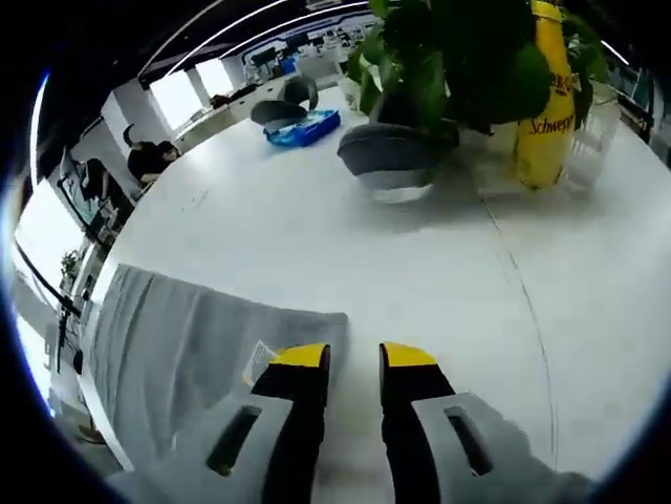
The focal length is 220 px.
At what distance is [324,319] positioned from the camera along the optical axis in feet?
0.540

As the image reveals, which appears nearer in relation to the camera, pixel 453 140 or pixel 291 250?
pixel 453 140

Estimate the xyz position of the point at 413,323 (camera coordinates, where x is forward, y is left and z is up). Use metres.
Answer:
(0.145, -0.046, -0.056)

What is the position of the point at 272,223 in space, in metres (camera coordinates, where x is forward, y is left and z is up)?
(0.256, 0.092, 0.026)

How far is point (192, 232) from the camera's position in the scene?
30.7 centimetres

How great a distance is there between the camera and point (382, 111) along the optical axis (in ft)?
0.850

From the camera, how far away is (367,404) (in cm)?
11.7

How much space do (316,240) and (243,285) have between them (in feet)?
0.291

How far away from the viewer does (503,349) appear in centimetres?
11.2

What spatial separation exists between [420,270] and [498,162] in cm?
19.4

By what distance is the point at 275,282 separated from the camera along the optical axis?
199 mm

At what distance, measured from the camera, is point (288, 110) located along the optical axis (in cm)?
34.4

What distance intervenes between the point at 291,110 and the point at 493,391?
467 mm

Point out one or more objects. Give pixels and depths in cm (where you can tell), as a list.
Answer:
- yellow bottle [543,153]
- towel [178,336]: 18.4 cm
- grey pot [393,152]: 17.2 cm
- potted plant [451,63]
- blue packet [302,128]: 35.2 cm

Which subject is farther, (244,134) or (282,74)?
(282,74)

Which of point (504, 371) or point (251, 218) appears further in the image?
point (251, 218)

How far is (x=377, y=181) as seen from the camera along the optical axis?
7.85 inches

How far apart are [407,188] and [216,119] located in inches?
125.31
